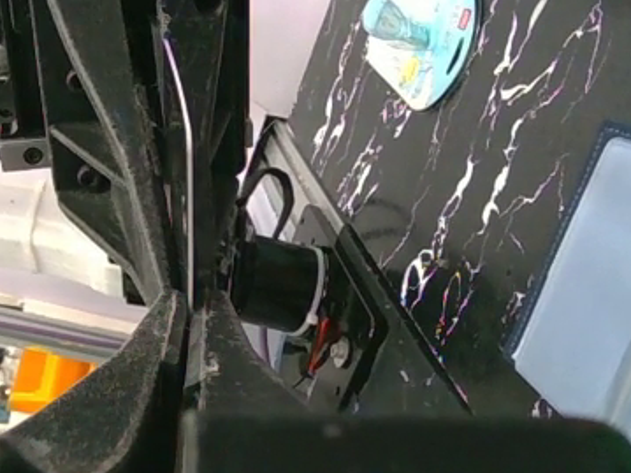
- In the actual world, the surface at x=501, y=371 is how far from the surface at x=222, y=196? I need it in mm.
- 166 millimeters.
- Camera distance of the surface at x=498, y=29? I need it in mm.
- 411 millimeters.
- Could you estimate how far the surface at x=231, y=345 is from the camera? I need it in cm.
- 10.9 centimeters.
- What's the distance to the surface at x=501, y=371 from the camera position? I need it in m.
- 0.336 meters.
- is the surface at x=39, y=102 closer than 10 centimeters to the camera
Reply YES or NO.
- NO.
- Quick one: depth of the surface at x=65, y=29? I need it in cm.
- 17.4 centimeters.
